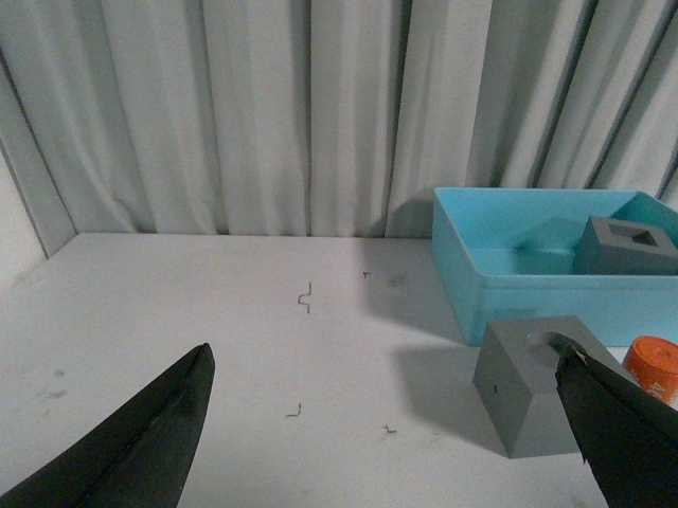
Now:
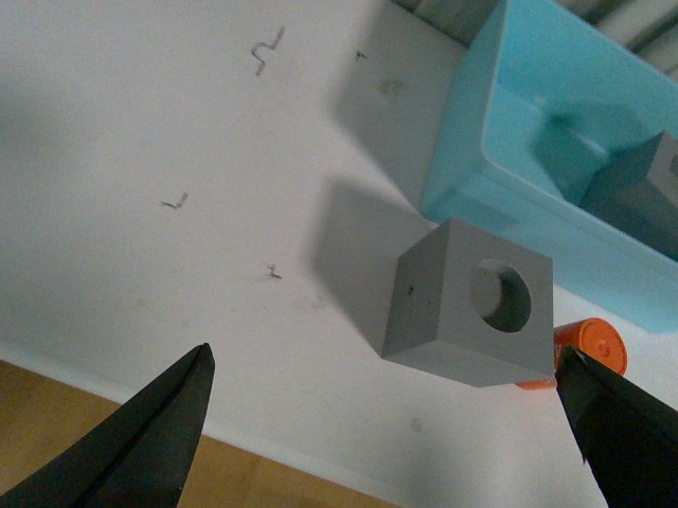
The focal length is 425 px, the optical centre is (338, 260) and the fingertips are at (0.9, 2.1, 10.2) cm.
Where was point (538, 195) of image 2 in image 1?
[537, 280]
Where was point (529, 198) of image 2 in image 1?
[533, 287]
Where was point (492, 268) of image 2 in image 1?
[539, 340]
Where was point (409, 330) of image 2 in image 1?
[512, 411]
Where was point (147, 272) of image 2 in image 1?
[299, 468]
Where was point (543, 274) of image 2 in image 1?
[577, 326]
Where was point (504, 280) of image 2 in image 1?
[555, 346]
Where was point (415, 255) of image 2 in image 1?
[482, 365]
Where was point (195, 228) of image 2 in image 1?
[317, 422]
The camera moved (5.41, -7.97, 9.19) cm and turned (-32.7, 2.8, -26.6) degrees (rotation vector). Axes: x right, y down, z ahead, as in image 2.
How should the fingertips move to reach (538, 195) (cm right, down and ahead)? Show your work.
In image 1: (537, 280)
Lens distortion: small
With the camera's turn undone = (537, 280) rotated by (32.7, -2.8, 26.6) degrees = (554, 123)
Disparity in y = 123 - 195 = -72 px
Pixels from centre = 123 - 260 = -137 px
Depth = (focal length * move down - pixels from centre * move ahead) / disparity = (425 * (-7.97) - (-137) * 9.19) / (-72) = (-3387.25 - (-1259.03)) / (-72) = -2128.22 / (-72) = 29.6 cm
Right of the camera: about 14.1 cm
Down from the camera: about -4.6 cm
From the fingertips = (right, down, depth) - fingertips = (14.1, -4.6, 29.6) - (0.9, 2.1, 10.2) = (13.2, -6.7, 19.4) cm
Between the fingers? no
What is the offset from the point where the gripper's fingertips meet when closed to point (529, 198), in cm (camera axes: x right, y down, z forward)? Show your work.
In image 1: (533, 287)
Lens distortion: small
With the camera's turn undone = (533, 287) rotated by (32.7, -2.8, 26.6) degrees = (545, 128)
Disparity in y = 128 - 198 = -70 px
Pixels from centre = 128 - 260 = -132 px
Depth = (focal length * move down - pixels from centre * move ahead) / disparity = (425 * (-7.97) - (-132) * 9.19) / (-70) = (-3387.25 - (-1213.08)) / (-70) = -2174.17 / (-70) = 31.1 cm
Right of the camera = (x - centre x) * depth / focal length = (529 - 338) * 31.1 / 425 = 14.0 cm
Down from the camera = (y - centre y) * depth / focal length = (198 - 260) * 31.1 / 425 = -4.5 cm
From the fingertips = (right, down, depth) - fingertips = (14.0, -4.5, 31.1) - (0.9, 2.1, 10.2) = (13.1, -6.6, 20.9) cm
Between the fingers? no
